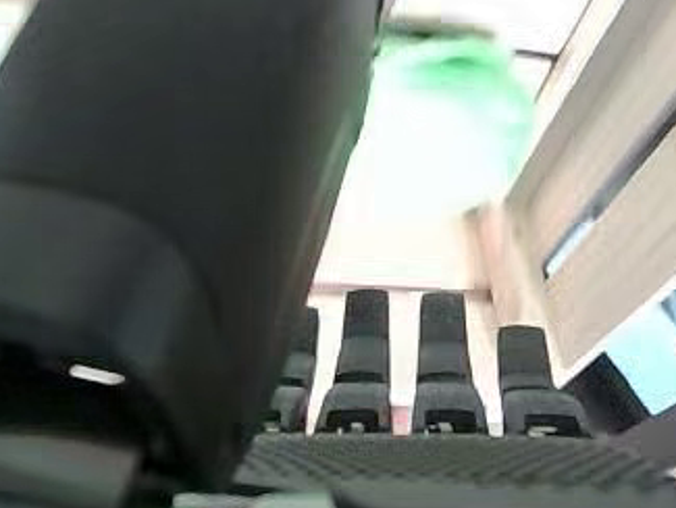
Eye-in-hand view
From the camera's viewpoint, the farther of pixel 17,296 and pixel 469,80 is pixel 469,80.
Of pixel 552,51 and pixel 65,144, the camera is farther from pixel 552,51.
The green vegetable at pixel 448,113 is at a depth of 28.7 centimetres.
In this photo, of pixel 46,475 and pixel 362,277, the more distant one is pixel 362,277.
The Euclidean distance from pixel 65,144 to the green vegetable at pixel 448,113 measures 25.0 centimetres.
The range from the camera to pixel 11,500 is 5.2 centimetres.
